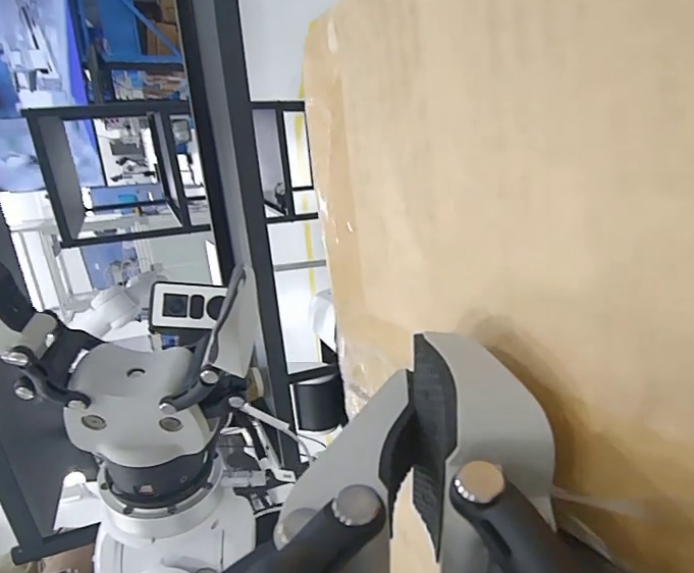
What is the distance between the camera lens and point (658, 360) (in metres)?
0.070

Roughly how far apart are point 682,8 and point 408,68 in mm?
80

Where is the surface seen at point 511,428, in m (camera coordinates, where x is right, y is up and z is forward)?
(0.031, -0.027, 0.088)

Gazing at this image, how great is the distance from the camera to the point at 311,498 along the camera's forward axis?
9.0 cm

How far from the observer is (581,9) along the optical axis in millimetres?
76

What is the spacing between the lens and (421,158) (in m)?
0.133

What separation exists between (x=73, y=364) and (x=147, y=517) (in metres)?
0.104

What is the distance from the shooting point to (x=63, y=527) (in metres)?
0.626

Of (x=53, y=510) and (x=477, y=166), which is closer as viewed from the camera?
(x=477, y=166)

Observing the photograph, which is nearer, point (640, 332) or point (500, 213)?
point (640, 332)

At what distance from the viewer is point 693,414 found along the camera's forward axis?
0.065m

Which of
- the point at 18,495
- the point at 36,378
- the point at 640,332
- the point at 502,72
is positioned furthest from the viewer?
the point at 18,495

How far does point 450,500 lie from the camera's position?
0.079 m

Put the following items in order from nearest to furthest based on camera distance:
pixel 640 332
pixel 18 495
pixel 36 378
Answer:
pixel 640 332 → pixel 36 378 → pixel 18 495

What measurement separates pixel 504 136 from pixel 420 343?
49 millimetres

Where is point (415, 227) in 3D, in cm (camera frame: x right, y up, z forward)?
(1.9, 1.6, 14.2)

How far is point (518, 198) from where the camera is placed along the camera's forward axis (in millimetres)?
99

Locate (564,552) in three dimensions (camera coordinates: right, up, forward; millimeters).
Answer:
(32, -40, 66)

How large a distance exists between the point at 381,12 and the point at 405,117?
3.0cm

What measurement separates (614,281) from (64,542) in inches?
28.54

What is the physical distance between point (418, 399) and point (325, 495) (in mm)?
30

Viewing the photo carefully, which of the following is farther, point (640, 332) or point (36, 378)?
point (36, 378)

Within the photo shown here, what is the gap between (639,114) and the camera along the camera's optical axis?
69mm
